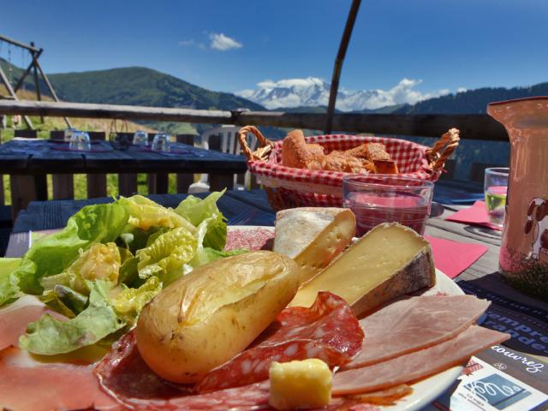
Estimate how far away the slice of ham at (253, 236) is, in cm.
35.5
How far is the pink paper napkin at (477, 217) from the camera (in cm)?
56.2
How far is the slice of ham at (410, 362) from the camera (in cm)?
16.8
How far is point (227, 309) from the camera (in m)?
0.177
